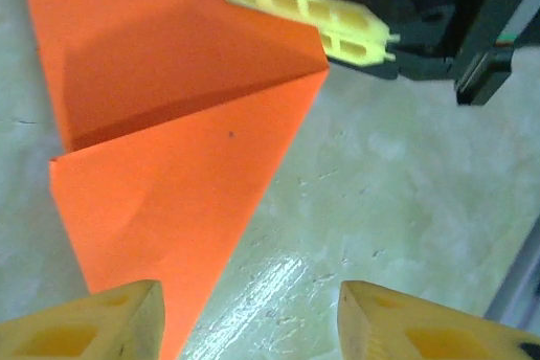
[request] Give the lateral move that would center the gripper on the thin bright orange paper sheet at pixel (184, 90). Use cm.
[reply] left by 2.4
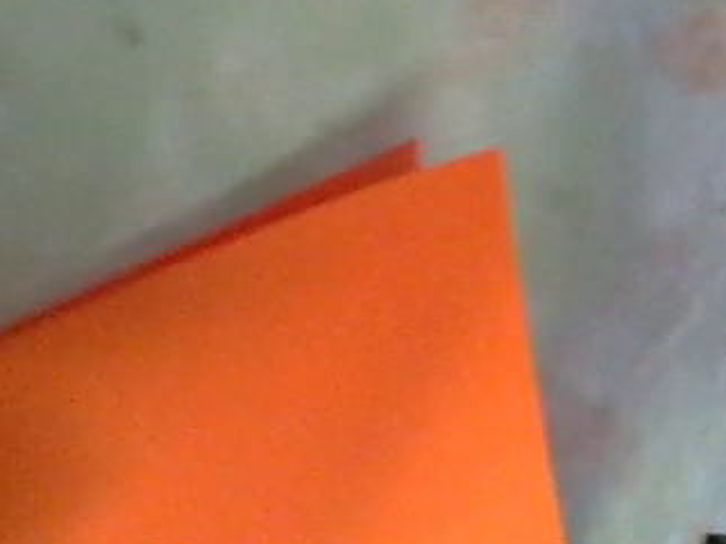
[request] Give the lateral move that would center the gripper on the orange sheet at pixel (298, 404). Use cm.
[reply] left by 1.1
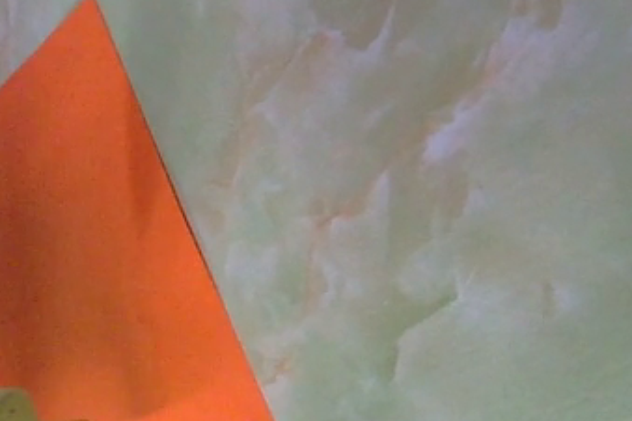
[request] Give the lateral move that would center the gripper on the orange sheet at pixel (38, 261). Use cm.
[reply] left by 11.2
